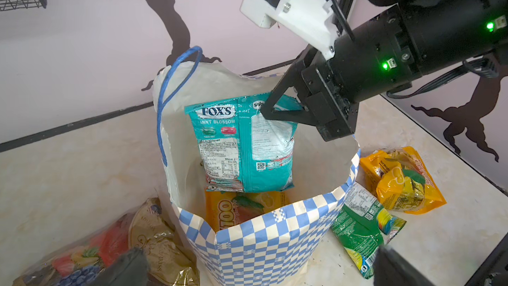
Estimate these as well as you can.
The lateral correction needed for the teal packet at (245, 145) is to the left.
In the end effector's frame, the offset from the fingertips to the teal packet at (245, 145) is 1.4 cm to the left, 6.6 cm down and 19.9 cm forward.
